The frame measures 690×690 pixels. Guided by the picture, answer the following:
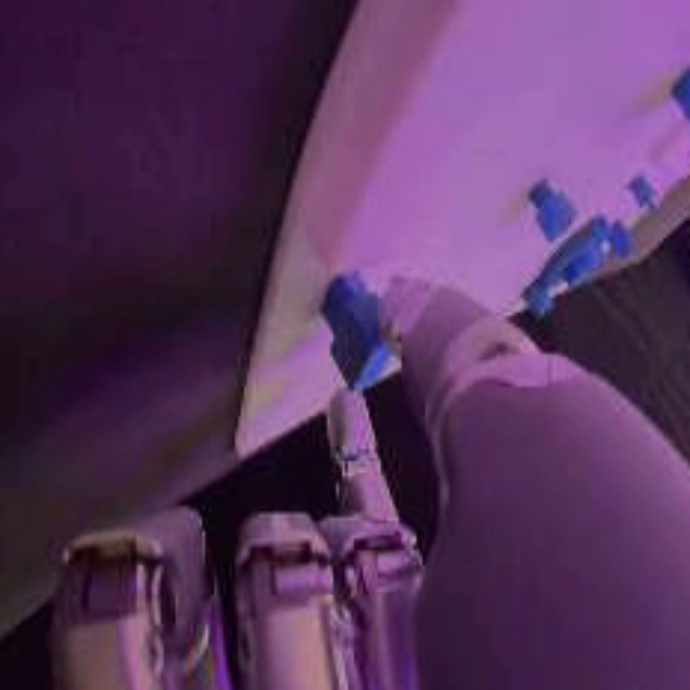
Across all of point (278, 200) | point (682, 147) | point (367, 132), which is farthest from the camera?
point (682, 147)

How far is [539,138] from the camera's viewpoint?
0.10 metres

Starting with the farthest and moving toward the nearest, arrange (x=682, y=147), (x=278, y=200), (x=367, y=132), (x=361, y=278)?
(x=682, y=147), (x=361, y=278), (x=278, y=200), (x=367, y=132)

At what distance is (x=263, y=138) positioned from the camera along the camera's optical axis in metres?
0.09

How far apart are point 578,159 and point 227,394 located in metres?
0.15

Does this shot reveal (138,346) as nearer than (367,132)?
No

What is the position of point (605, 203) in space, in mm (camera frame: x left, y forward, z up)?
(-165, 230, 86)

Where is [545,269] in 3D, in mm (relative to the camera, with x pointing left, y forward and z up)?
(-139, 264, 49)

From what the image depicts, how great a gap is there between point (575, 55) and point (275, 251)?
84 mm

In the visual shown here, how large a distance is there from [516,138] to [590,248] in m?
0.19

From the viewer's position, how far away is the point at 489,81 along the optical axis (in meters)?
0.08

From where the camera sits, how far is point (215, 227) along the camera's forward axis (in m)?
0.10

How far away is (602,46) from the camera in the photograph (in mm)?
78

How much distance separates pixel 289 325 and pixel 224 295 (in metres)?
0.03

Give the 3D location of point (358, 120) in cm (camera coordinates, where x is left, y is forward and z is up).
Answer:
(-0.1, 8.0, 3.6)

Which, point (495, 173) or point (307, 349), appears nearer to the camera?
point (495, 173)

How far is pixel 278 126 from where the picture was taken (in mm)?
86

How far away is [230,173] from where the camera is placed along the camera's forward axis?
88 millimetres

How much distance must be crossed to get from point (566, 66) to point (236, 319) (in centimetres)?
10.5

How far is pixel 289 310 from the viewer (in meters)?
0.13

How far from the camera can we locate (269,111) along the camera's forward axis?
0.08m

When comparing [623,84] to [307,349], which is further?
[307,349]
